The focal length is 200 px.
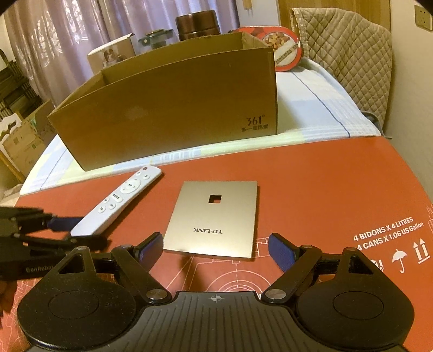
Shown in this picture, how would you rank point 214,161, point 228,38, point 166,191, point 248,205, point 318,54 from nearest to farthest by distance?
point 248,205 < point 166,191 < point 214,161 < point 228,38 < point 318,54

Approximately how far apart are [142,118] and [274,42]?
15.64 inches

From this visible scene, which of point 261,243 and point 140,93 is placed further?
point 140,93

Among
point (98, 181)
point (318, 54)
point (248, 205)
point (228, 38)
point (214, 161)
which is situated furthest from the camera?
point (318, 54)

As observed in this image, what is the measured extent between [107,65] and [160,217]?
0.468 metres

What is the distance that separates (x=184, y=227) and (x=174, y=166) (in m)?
0.105

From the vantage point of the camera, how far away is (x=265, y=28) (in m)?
0.384

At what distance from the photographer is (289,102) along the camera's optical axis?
0.330 m

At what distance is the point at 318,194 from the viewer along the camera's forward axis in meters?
0.197

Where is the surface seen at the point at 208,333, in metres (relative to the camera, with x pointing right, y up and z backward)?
(-0.002, -0.037, -0.042)

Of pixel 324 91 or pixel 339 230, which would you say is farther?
pixel 324 91

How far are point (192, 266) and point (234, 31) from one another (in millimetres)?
552

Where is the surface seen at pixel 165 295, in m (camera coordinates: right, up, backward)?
(-0.016, -0.034, -0.056)

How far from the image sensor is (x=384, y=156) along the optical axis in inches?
8.21

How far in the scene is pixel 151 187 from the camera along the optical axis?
9.92 inches

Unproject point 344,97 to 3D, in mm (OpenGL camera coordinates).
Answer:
(258, 183, -322)

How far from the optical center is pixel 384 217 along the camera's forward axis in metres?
0.157

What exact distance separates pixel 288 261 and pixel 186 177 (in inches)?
7.02

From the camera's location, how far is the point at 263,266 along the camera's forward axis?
0.160 m

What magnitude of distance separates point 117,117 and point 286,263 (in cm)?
25.4

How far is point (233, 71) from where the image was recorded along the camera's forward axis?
7.88 inches

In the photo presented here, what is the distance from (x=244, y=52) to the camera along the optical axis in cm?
18.3

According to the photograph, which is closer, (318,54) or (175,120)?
(175,120)
